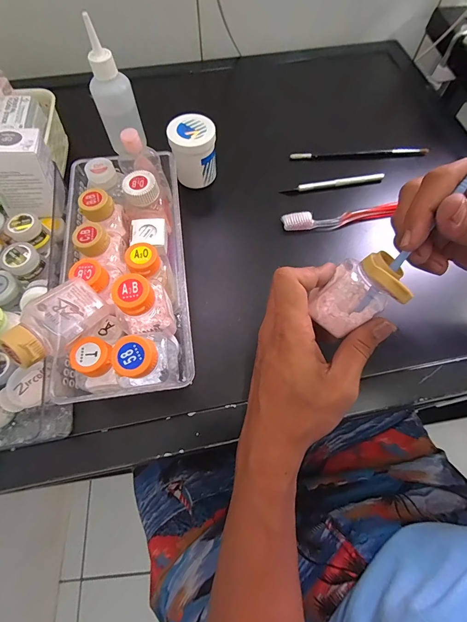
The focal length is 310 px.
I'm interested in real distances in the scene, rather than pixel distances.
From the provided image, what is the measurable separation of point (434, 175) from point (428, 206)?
2.0 cm

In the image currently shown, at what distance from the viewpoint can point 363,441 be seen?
420 mm

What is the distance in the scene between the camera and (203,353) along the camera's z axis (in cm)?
63.3

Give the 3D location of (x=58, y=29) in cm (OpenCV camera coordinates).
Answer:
(-27.0, -43.5, 48.2)

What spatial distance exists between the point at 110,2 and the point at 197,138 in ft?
1.08

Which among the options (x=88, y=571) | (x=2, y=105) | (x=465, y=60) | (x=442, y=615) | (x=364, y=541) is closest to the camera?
(x=442, y=615)

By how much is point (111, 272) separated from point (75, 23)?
1.498 ft

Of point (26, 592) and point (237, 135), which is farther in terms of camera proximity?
point (26, 592)

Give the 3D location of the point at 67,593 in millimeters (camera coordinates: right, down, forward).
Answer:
(-385, 655, 723)

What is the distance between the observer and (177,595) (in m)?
0.34

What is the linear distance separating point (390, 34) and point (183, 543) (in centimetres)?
86.5

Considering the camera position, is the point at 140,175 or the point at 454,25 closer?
the point at 140,175

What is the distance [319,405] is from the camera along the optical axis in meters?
0.23

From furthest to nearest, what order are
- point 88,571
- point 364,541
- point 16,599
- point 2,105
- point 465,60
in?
point 88,571 → point 16,599 → point 465,60 → point 2,105 → point 364,541

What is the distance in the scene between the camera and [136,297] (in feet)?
0.77

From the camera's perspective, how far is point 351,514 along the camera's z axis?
35.2cm

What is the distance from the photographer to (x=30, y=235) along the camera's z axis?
0.31m

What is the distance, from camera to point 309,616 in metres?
0.28

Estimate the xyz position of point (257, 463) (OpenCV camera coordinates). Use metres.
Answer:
(0.018, 0.114, 0.234)

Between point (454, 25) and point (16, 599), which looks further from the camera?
point (16, 599)

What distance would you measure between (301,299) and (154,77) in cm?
50.6

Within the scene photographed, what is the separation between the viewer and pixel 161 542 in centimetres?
38.5

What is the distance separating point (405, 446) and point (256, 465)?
27.6 centimetres
